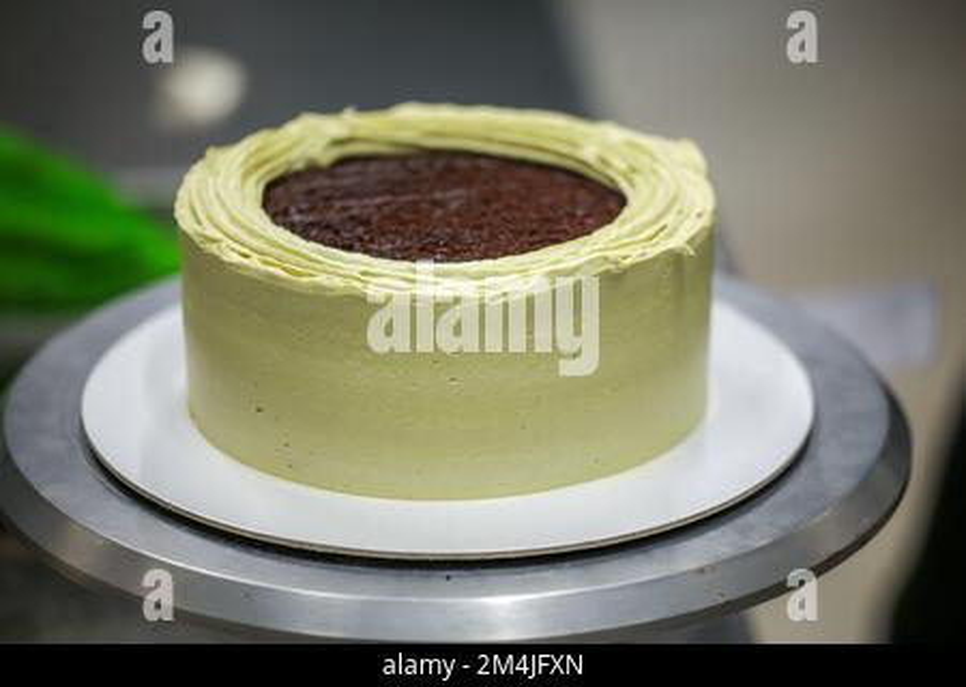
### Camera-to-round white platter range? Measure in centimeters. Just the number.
86.9

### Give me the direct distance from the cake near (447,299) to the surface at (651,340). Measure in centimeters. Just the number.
9.5

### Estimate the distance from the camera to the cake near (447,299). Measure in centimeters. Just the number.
86.0

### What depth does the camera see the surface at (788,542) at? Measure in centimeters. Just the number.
85.6

